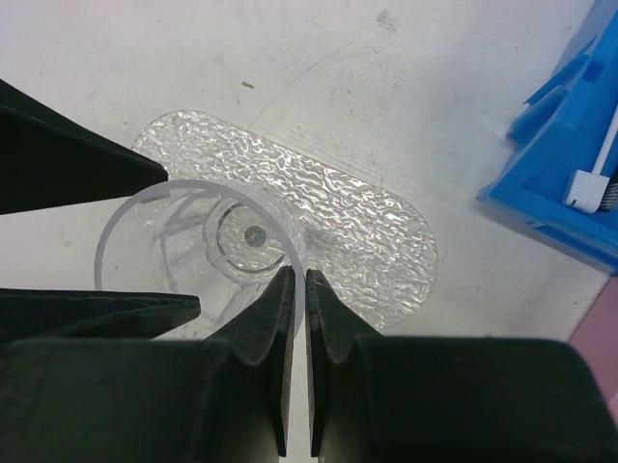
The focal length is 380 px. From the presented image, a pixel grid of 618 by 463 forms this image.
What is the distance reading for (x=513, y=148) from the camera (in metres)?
0.297

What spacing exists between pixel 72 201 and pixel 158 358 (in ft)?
0.535

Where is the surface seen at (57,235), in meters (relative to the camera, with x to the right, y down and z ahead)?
(-0.244, 0.005, 0.367)

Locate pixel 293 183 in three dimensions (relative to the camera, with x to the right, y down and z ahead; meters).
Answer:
(-0.012, -0.040, 0.327)

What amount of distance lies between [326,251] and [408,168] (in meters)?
0.096

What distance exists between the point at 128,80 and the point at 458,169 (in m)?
0.309

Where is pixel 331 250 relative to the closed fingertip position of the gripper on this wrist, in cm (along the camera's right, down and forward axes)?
(2.4, -0.2, 17.1)

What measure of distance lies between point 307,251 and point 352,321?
0.233m

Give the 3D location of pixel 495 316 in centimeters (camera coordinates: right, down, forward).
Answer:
(14.9, 6.8, 29.7)

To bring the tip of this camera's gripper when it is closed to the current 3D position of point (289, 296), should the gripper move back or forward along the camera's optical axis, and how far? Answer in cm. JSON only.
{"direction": "back", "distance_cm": 3.6}

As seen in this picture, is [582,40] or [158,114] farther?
[158,114]

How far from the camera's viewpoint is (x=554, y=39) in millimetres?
293

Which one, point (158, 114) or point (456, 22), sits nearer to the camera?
point (456, 22)

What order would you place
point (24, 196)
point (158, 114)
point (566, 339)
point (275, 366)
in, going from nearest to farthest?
point (275, 366), point (24, 196), point (566, 339), point (158, 114)

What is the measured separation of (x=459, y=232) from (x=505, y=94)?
116 millimetres

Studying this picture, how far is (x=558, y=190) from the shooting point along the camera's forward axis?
0.286 m

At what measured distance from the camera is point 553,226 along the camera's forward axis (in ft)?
0.797

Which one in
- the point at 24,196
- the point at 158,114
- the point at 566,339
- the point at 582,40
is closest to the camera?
the point at 24,196

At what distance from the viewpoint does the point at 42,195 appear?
0.157 metres

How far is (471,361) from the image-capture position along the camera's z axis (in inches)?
1.27

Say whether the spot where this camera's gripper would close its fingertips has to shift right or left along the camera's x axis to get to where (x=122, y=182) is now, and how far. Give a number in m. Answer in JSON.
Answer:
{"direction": "left", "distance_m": 0.080}

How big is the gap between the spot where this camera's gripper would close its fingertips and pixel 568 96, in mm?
165

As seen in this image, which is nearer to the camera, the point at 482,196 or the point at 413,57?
the point at 482,196

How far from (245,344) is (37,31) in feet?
1.488

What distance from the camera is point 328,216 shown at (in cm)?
32.1

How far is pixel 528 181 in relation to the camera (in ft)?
0.950

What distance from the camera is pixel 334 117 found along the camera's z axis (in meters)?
0.323
